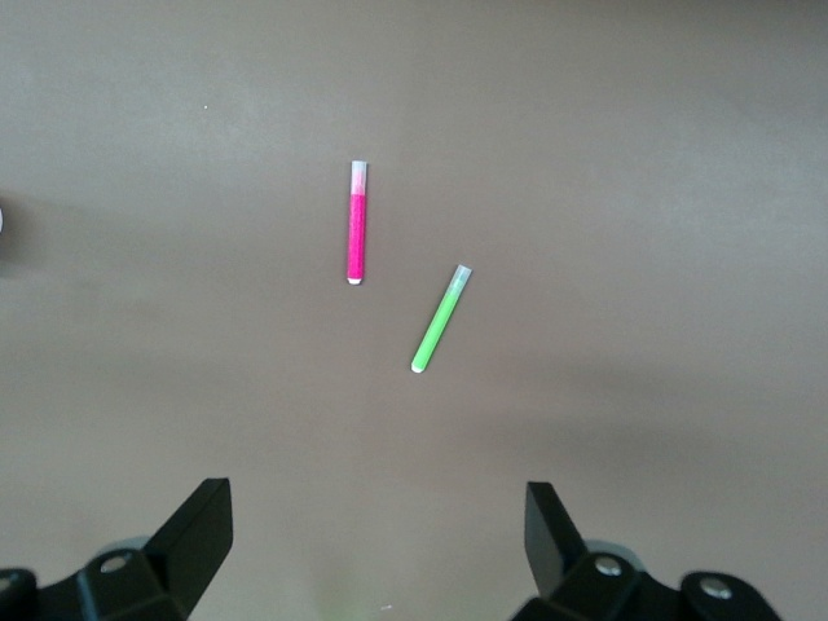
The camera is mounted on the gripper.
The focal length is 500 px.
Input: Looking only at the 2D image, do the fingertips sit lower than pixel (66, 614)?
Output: No.
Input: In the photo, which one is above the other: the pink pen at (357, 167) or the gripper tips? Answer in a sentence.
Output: In the photo, the pink pen at (357, 167) is above the gripper tips.
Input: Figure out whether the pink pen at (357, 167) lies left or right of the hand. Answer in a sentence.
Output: Horizontally, the pink pen at (357, 167) is offset from the gripper to the left.
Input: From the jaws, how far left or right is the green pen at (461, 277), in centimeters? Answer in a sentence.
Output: Taken left-right from the claw, the green pen at (461, 277) is located 6.3 centimeters right.
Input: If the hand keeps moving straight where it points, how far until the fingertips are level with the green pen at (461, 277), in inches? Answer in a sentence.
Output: To be level with the green pen at (461, 277), the gripper must still advance 15.8 inches.
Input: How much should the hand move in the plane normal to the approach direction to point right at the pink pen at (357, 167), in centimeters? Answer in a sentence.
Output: To line the gripper up with the pink pen at (357, 167) in its own frame, it should move 5.0 centimeters left and 17.1 centimeters up.
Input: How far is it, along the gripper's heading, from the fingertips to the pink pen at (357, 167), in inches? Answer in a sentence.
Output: Along where the gripper points, the separation between its tips and the pink pen at (357, 167) is 15.8 inches.
